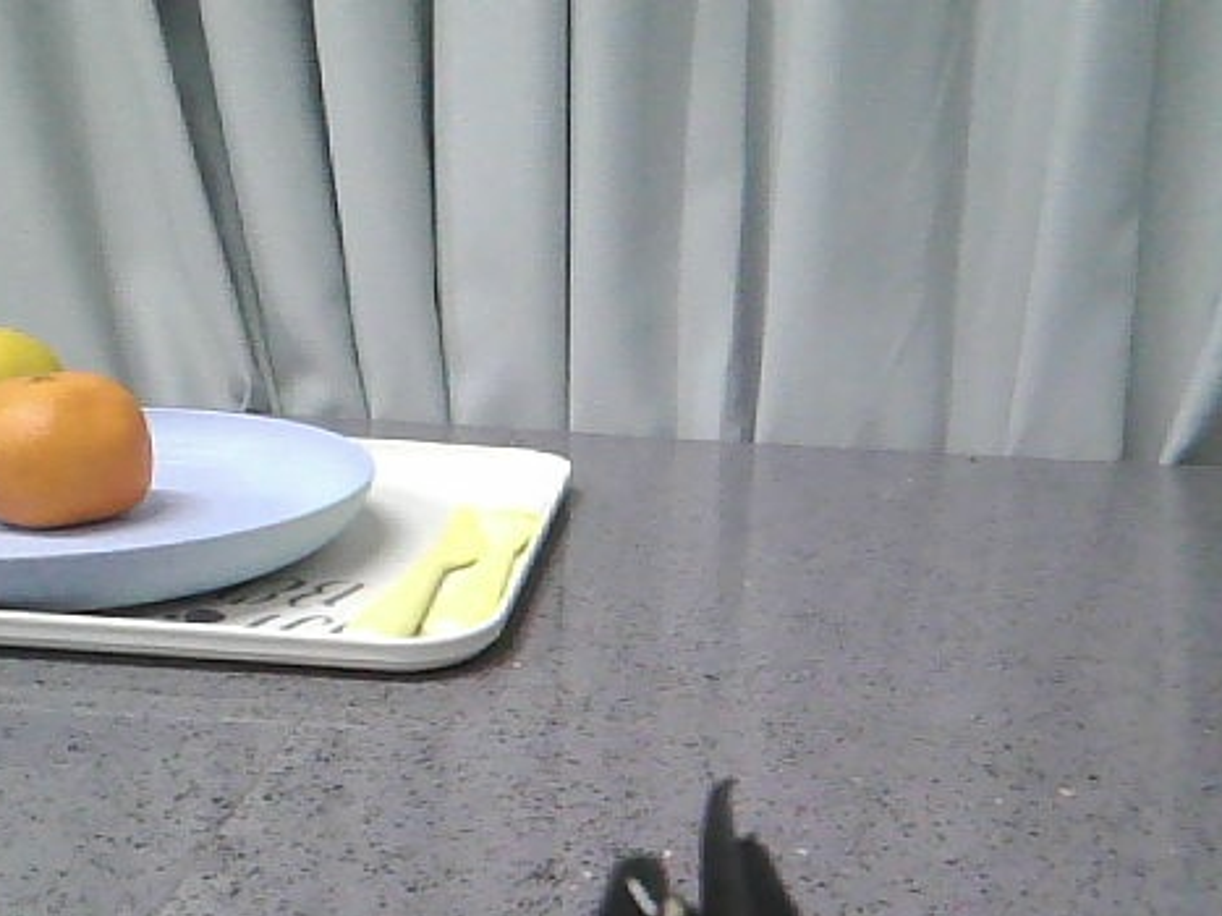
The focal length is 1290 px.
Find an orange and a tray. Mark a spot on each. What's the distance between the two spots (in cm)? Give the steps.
Orange: pixel (53, 451), depth ≈ 49.3 cm
Tray: pixel (286, 616), depth ≈ 46.0 cm
Difference in the image plane ≈ 11.6 cm
Depth difference = 49.3 - 46.0 = 3.3 cm
Straight-line distance = √(difference in the image plane² + depth difference²) = √(11.6² + 3.3²) = 12.1 cm
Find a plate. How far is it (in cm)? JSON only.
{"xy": [255, 490], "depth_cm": 57.8}
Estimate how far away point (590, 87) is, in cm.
70.2
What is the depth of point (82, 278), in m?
0.76
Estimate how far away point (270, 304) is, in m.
0.76
